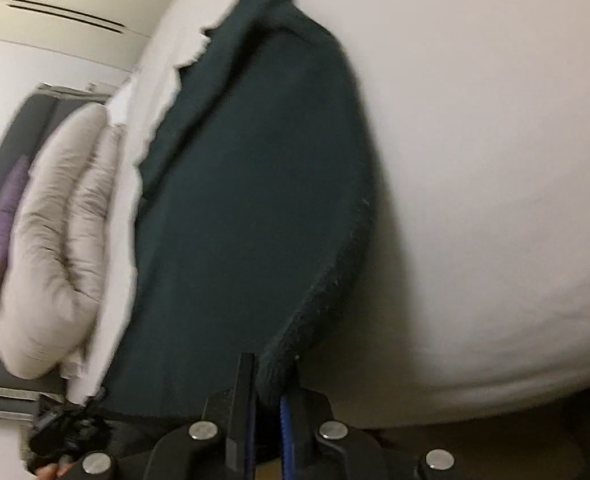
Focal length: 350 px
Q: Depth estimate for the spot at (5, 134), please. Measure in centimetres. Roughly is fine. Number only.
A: 143
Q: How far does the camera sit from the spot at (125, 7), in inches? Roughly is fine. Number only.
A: 74
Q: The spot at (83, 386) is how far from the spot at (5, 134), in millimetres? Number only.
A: 1593
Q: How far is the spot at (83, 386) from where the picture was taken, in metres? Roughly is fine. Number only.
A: 0.85
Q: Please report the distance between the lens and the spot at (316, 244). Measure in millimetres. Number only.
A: 181
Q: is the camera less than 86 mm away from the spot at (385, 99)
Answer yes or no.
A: No
